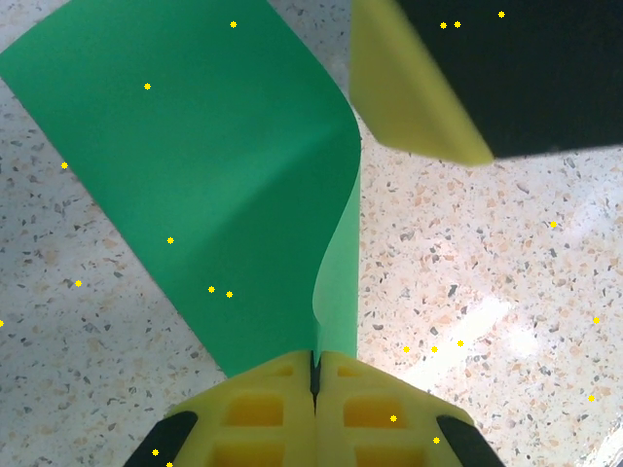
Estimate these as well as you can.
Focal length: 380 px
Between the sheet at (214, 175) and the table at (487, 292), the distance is 11.9 centimeters.
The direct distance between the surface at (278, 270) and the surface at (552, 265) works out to 11.6 centimeters.
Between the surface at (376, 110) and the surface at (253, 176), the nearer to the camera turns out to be the surface at (376, 110).
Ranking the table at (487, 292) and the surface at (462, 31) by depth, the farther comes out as the table at (487, 292).
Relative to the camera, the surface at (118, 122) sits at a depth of 14.3 centimeters.
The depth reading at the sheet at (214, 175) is 14.4 centimeters.
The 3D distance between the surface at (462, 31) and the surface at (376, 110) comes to 3.0 centimeters.
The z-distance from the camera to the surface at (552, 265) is 15.9 centimeters.
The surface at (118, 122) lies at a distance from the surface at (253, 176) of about 5.5 centimeters.
